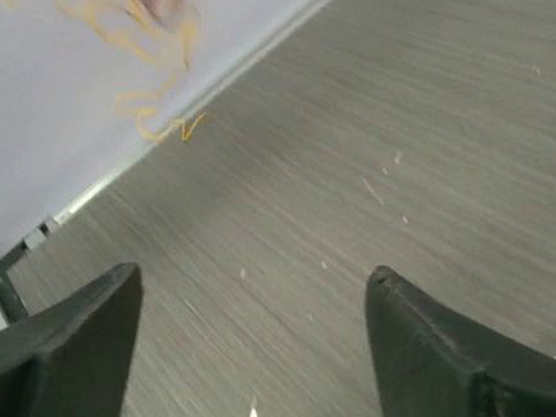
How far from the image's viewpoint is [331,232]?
452 millimetres

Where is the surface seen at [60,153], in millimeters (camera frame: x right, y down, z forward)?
(-257, -64, 636)

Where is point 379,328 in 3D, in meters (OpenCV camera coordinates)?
(0.025, 0.030, 0.138)

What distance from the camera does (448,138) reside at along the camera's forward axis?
471 mm

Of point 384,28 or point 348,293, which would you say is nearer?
point 348,293

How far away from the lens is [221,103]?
0.618m

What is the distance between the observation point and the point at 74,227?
572 mm

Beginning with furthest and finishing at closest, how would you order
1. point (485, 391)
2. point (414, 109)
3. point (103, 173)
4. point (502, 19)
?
point (103, 173)
point (502, 19)
point (414, 109)
point (485, 391)

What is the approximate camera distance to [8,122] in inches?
22.97

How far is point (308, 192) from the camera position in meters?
0.489

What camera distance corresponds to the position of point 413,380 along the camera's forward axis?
108 mm

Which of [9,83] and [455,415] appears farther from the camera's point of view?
[9,83]

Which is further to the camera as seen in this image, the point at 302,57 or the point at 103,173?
the point at 103,173

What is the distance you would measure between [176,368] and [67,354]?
344mm

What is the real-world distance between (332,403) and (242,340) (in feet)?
0.289

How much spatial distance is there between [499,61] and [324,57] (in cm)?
18.3

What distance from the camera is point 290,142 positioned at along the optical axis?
537 mm

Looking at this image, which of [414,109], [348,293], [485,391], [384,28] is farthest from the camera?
[384,28]

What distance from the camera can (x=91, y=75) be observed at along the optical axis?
24.39 inches

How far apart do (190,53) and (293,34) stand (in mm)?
134

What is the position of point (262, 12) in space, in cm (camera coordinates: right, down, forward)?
(-2.1, -26.2, 73.1)

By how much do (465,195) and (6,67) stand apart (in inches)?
18.38

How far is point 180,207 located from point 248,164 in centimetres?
7.9
